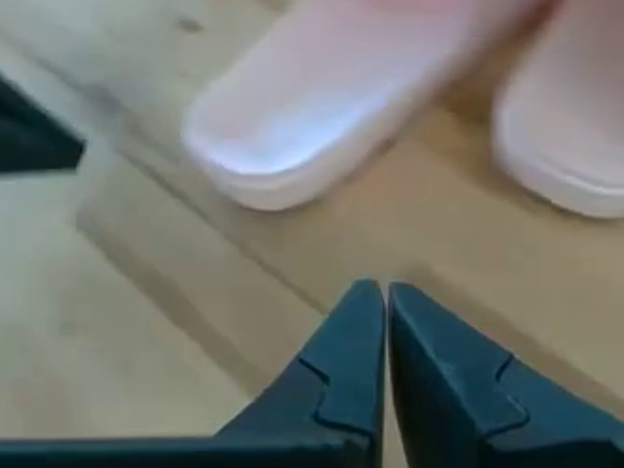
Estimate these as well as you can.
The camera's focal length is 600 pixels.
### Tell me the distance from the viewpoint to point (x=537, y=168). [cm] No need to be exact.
25 cm

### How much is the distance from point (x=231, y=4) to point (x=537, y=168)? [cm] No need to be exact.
21 cm

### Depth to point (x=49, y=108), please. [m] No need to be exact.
0.35 m

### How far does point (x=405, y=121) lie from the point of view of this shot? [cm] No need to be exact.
29 cm

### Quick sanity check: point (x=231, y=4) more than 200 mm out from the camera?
yes

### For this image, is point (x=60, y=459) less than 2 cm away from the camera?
no

